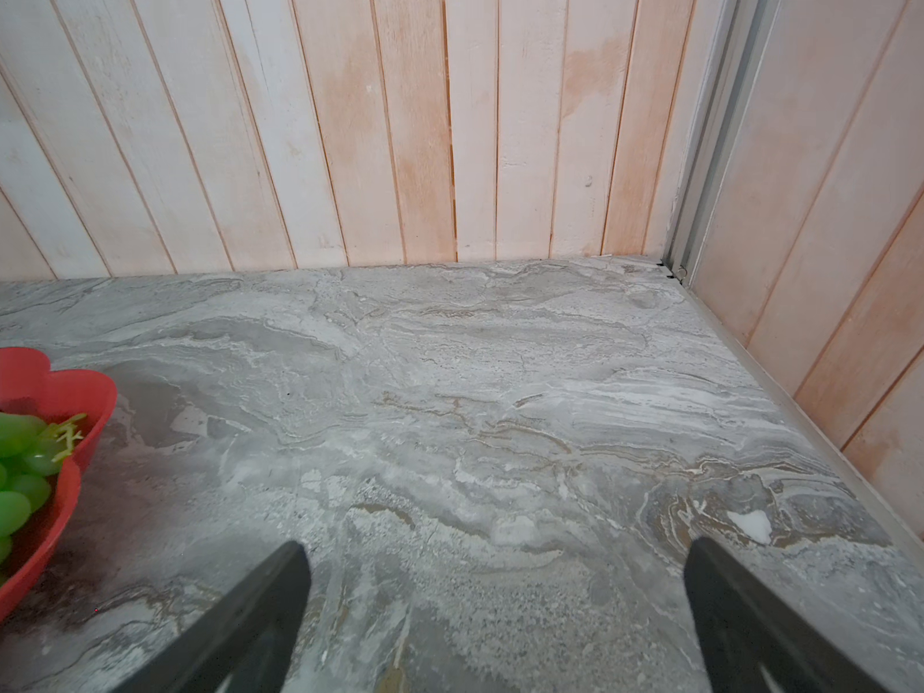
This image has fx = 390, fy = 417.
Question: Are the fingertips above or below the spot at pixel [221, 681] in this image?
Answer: Above.

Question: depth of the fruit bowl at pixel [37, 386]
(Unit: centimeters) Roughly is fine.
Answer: Approximately 23cm.

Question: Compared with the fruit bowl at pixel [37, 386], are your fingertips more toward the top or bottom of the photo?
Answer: Bottom.

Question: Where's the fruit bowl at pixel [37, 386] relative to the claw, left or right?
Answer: Left.

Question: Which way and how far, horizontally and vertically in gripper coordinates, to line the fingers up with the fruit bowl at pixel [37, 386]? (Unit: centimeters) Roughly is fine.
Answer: 27cm left, 4cm down.

